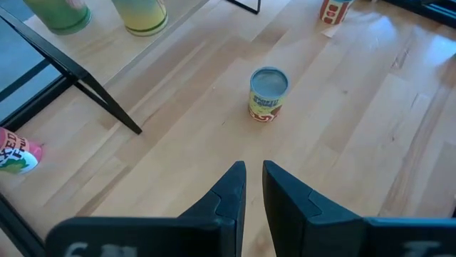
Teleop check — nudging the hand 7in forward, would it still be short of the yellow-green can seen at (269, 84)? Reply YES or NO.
YES.

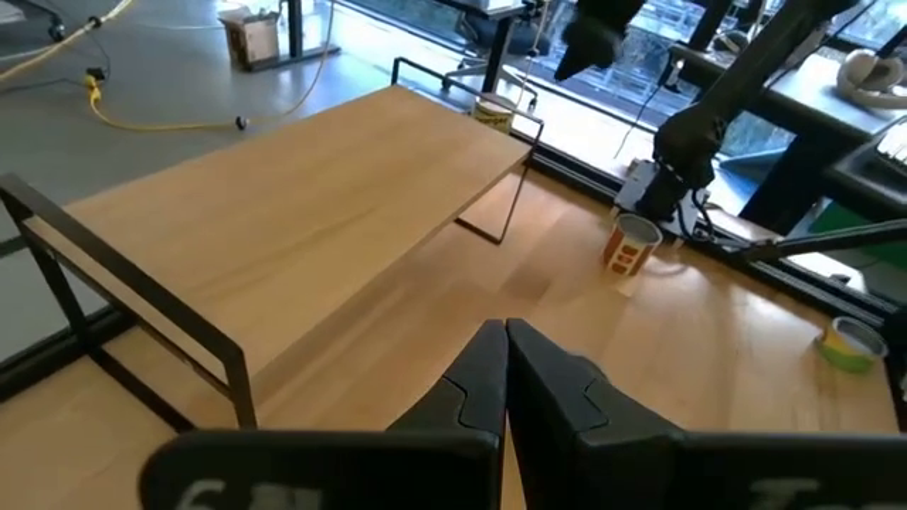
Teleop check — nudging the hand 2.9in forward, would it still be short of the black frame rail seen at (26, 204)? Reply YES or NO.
YES.

